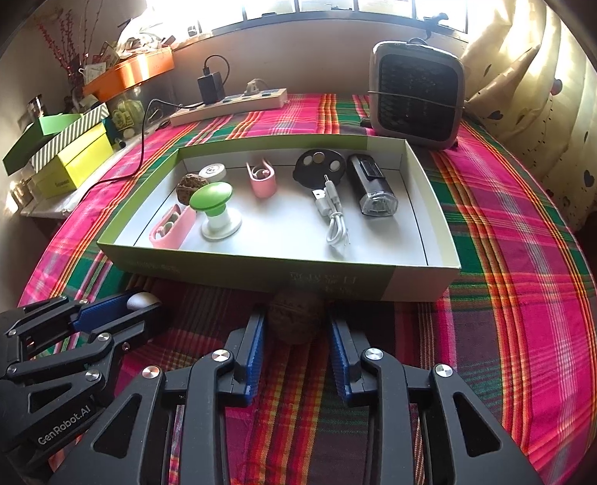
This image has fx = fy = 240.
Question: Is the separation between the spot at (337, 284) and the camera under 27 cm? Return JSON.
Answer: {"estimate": true}

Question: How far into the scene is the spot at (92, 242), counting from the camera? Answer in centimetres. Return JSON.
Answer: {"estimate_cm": 19.3}

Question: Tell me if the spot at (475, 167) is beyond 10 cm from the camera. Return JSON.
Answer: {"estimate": true}

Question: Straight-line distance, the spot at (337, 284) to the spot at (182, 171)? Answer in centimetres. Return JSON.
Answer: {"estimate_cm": 22.0}

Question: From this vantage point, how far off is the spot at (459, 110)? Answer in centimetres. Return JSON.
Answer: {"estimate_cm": 19.2}

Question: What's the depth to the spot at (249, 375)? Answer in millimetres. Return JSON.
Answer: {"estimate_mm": 70}

